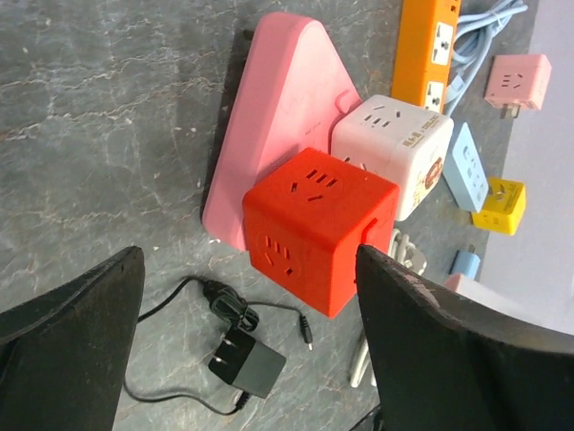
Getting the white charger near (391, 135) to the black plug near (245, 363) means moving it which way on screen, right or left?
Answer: Left.
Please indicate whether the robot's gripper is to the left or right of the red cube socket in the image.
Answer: Left.
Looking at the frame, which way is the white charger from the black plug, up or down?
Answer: Up.
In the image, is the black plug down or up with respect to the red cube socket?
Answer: Down.
